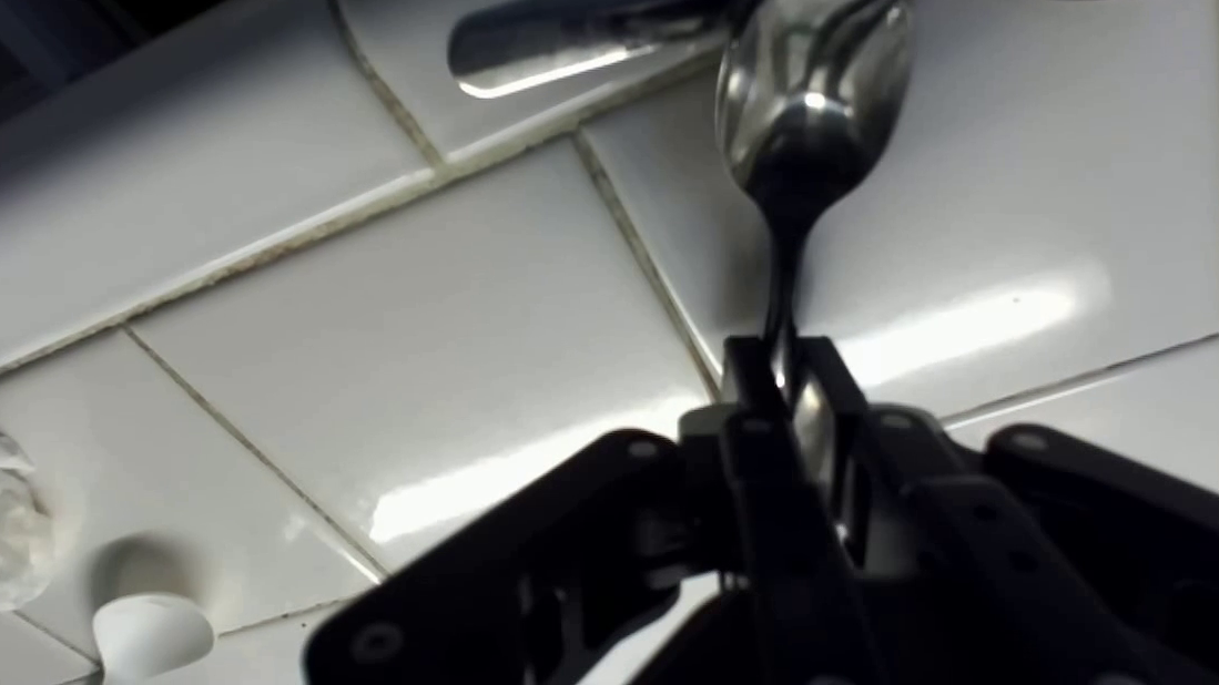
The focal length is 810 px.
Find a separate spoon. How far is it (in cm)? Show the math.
Position in the image: (816, 60)
Edges: (717, 128), (856, 187)
Span in pixels = sqrt((856 - 717)^2 + (187 - 128)^2) = 151 px
True span: about 2.7 cm
Depth = focal length * true span / span in pixels = 810 * 2.7 / 151 = 14.5 cm
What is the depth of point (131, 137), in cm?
15.2
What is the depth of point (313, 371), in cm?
18.9
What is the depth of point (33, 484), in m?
0.21
